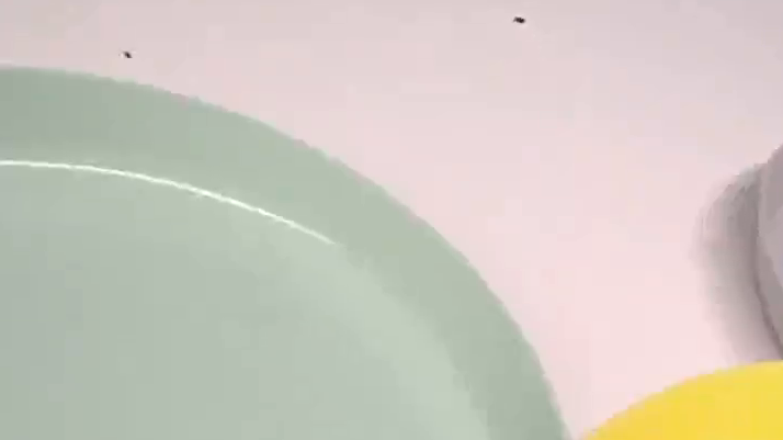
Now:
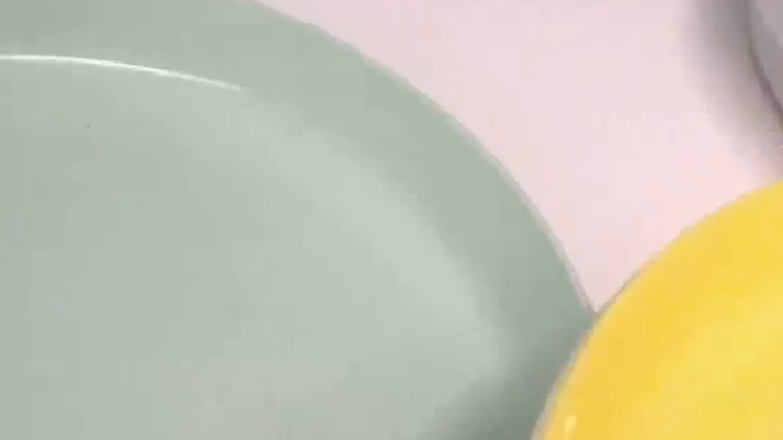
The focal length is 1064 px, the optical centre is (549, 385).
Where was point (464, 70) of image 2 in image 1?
[504, 249]
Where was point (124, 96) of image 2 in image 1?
[216, 226]
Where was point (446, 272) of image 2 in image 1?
[459, 419]
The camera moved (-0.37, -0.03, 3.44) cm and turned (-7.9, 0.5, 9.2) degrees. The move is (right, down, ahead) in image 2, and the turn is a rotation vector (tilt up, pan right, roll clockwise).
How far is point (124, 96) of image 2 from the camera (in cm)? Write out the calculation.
In image 1: (216, 226)
Lens distortion: too large to triangulate
Estimated depth ≈ 20.5 cm
